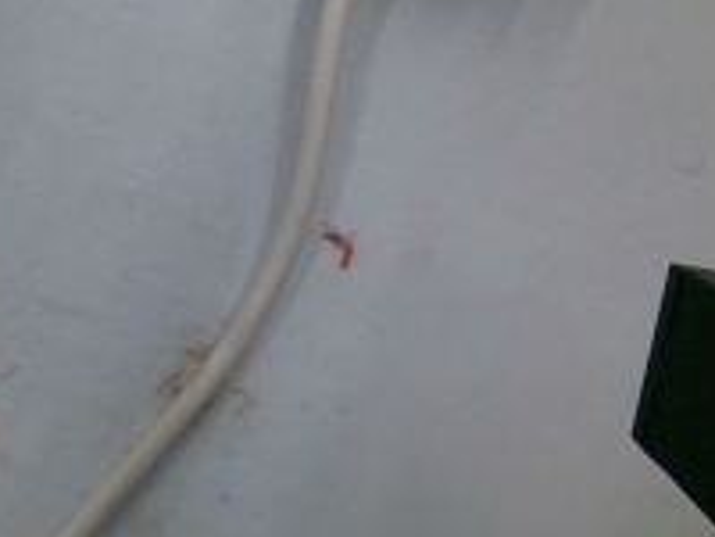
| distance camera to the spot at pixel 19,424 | 19.5 cm. |
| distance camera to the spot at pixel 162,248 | 20.1 cm. |
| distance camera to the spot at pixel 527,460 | 23.7 cm. |
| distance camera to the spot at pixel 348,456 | 22.2 cm. |
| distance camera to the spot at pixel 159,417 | 20.5 cm. |
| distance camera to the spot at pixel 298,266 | 21.2 cm. |
